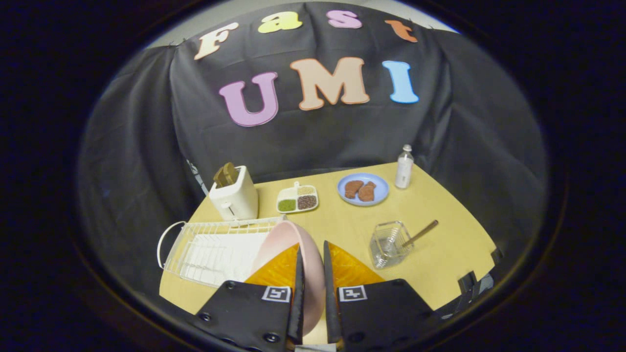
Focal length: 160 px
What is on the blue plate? Brown pieces of food
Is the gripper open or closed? Partly open
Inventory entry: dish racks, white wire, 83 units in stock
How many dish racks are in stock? 83 units
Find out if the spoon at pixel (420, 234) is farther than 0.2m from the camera yes
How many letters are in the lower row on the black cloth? There are three letters in the lower row.
